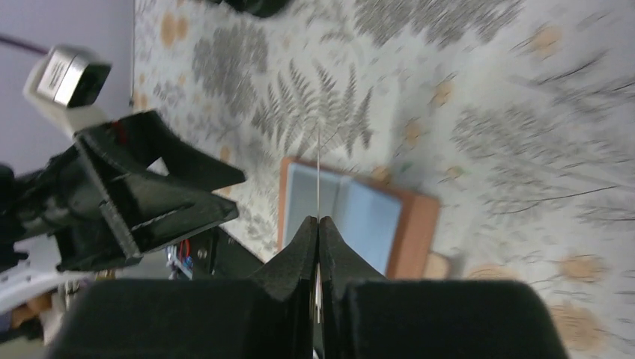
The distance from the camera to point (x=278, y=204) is 34 cm.
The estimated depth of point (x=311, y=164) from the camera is 31 cm.
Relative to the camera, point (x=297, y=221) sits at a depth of 31 cm.
